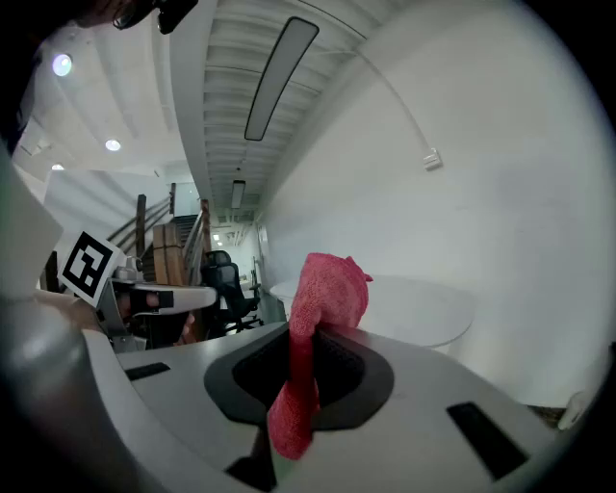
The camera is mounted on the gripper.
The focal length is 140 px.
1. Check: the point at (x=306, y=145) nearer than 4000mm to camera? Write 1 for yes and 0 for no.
1
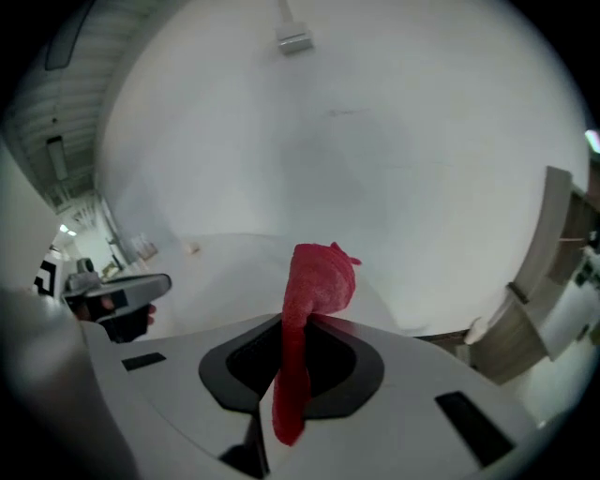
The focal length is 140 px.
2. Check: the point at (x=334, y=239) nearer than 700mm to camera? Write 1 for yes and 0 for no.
1
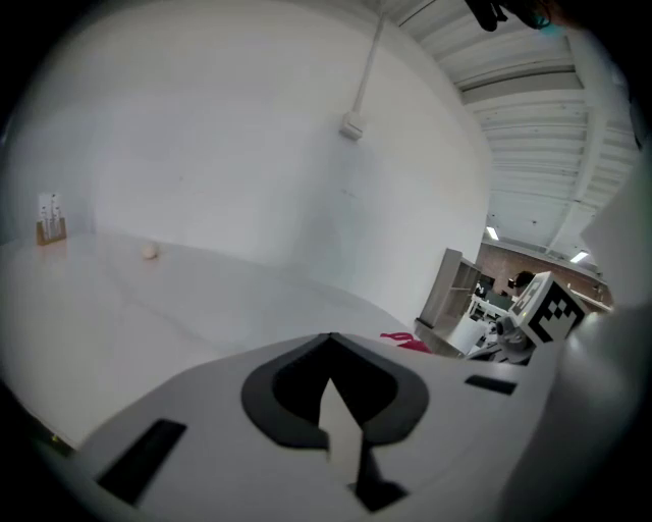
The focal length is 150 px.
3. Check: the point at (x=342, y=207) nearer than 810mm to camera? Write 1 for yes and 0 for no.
1
